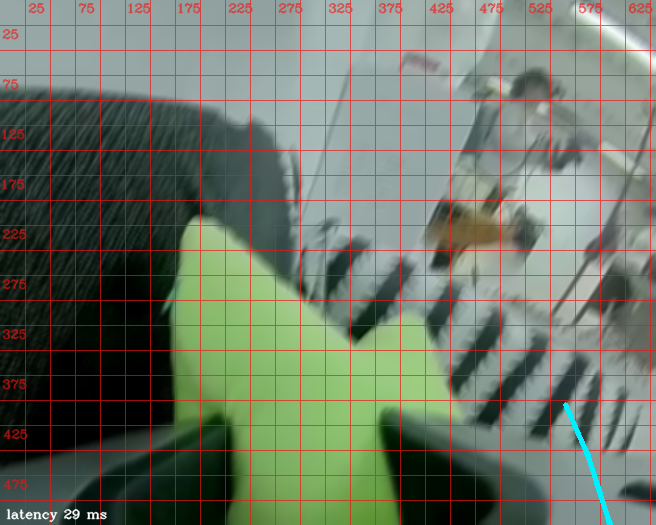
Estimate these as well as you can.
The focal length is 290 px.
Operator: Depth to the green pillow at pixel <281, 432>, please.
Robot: approx. 9.5 cm
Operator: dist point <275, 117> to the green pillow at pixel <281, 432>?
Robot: approx. 38.1 cm
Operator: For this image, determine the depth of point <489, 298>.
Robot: approx. 36.5 cm
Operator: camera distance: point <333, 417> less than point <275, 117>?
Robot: yes
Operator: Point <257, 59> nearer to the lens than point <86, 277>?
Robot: no
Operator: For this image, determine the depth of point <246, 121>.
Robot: approx. 24.3 cm
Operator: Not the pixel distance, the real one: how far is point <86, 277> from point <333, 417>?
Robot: approx. 11.3 cm
